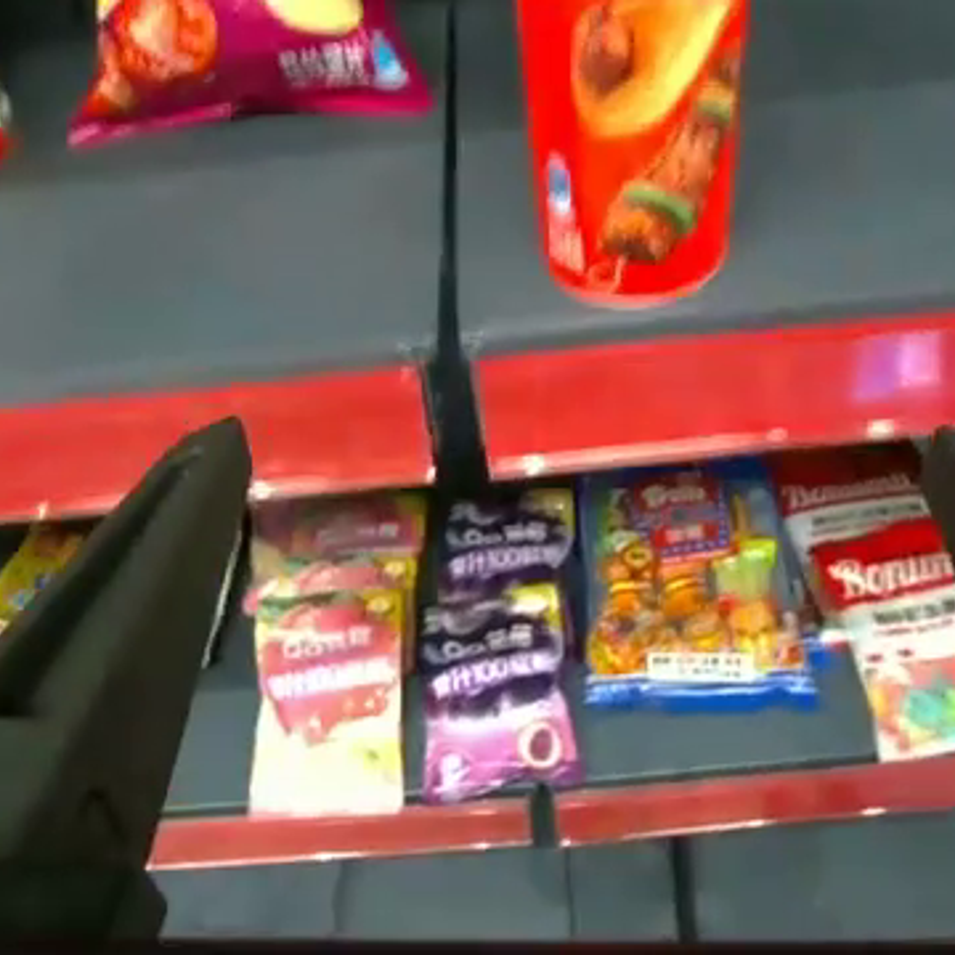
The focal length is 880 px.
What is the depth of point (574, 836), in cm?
62.5
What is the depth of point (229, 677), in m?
0.69
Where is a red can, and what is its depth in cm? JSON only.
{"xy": [627, 133], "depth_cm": 24.0}
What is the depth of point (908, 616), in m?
0.62
